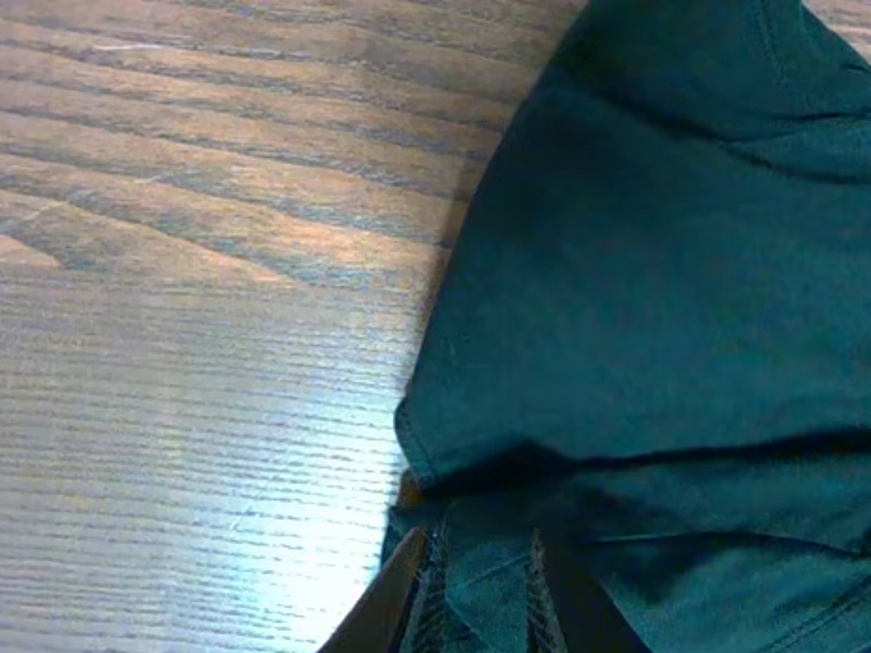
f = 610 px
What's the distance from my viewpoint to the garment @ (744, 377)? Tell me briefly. Close to 7.7 inches.
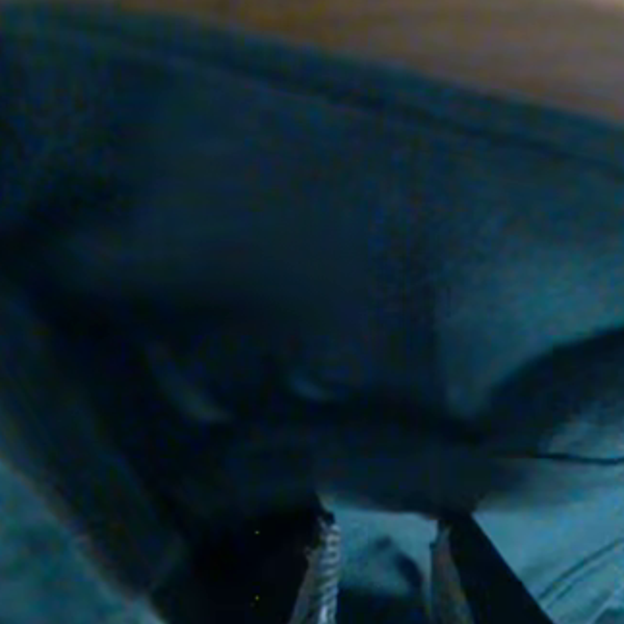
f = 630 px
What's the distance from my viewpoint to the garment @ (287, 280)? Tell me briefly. Close to 4.0 inches.
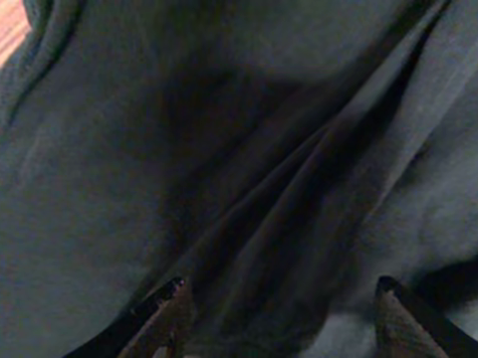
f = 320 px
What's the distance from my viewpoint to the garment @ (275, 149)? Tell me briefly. Close to 4.9 inches.
